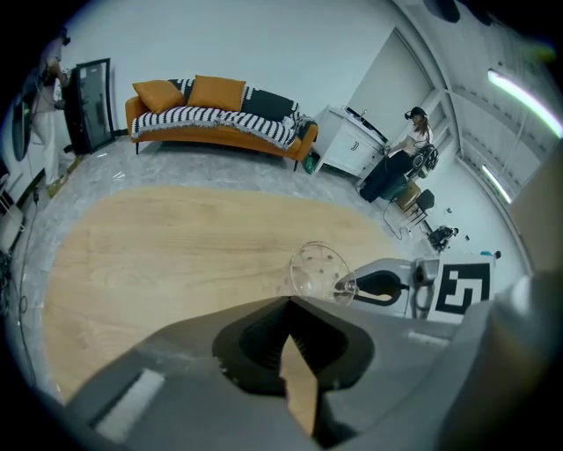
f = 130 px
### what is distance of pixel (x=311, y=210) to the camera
36.5 centimetres.

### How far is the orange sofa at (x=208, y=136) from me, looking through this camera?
85.5 centimetres.

